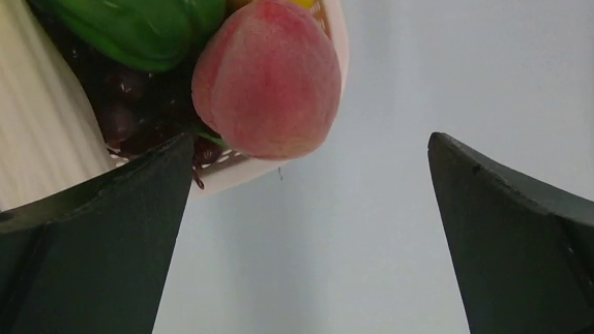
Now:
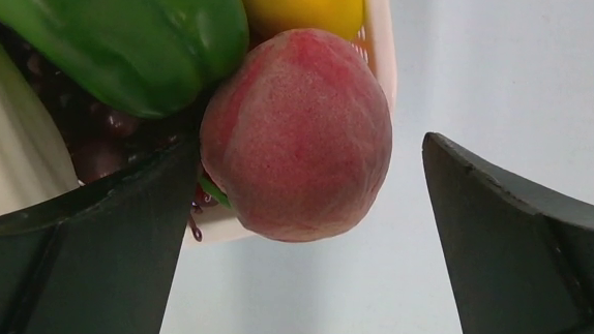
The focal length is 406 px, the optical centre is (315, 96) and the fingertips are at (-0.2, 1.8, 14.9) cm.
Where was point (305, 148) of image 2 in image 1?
[272, 78]
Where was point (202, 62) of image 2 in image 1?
[193, 17]
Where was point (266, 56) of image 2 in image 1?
[240, 17]
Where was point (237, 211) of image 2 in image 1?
[224, 134]
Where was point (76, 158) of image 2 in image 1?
[98, 117]
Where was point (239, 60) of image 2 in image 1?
[220, 22]
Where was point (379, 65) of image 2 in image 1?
[332, 31]
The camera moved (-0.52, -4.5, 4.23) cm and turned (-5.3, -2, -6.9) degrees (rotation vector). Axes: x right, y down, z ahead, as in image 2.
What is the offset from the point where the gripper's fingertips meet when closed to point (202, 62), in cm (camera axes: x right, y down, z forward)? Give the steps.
Same point in image 1: (193, 17)
Lens distortion: small
With the camera's turn undone = (193, 17) rotated by (5.3, 2, 6.9) degrees = (218, -35)
Shift in y = -35 − 62 = -97 px
Pixels from centre = -35 − 96 = -131 px
Depth = (focal length × move down − pixels from centre × move ahead) / shift = (406 × (-4.5) − (-131) × 4.23) / (-97) = (-1827 − (-554.13)) / (-97) = -1272.87 / (-97) = 13.1 cm
Right of the camera = (x − centre x) × depth / focal length = (202 − 315) × 13.1 / 406 = -3.6 cm
Down from the camera = (y − centre y) × depth / focal length = (62 − 96) × 13.1 / 406 = -1.1 cm
Offset = (right, down, depth) − fingertips = (-3.6, -1.1, 13.1) − (-0.2, 1.8, 14.9) = (-3.4, -2.9, -1.8) cm
Is that point where the fingertips would close? no
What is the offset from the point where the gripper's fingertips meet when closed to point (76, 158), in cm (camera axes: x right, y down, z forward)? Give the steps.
Same point in image 1: (98, 117)
Lens distortion: small
With the camera's turn undone = (98, 117) rotated by (5.3, 2, 6.9) degrees = (117, 54)
Shift in y = 54 − 158 = -104 px
Pixels from centre = 54 − 96 = -42 px
Depth = (focal length × move down − pixels from centre × move ahead) / shift = (406 × (-4.5) − (-42) × 4.23) / (-104) = (-1827 − (-177.66)) / (-104) = -1649.34 / (-104) = 15.9 cm
Right of the camera ≈ -9.5 cm
Down from the camera ≈ 2.5 cm
Offset = (right, down, depth) − fingertips = (-9.5, 2.5, 15.9) − (-0.2, 1.8, 14.9) = (-9.3, 0.7, 1.0) cm
Is that point where the fingertips would close? no
